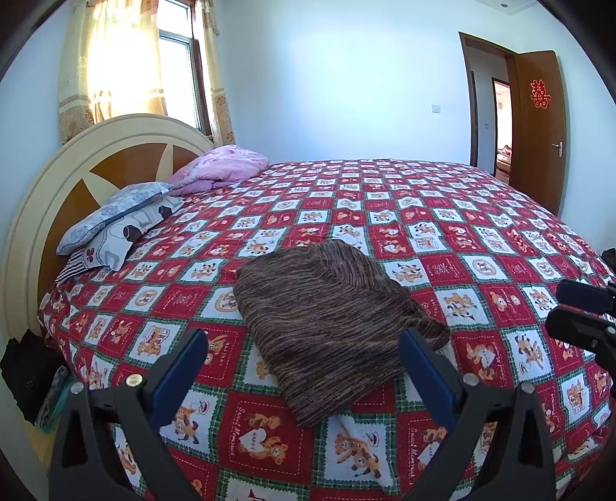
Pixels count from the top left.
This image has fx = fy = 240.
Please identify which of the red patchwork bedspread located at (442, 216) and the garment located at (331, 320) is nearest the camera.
the garment
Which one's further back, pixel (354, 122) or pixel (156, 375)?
pixel (354, 122)
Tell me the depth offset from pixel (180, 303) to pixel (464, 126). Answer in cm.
141.3 cm
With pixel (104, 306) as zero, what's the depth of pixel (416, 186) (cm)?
43.8 cm
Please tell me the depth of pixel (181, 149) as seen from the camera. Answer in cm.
126.1 cm
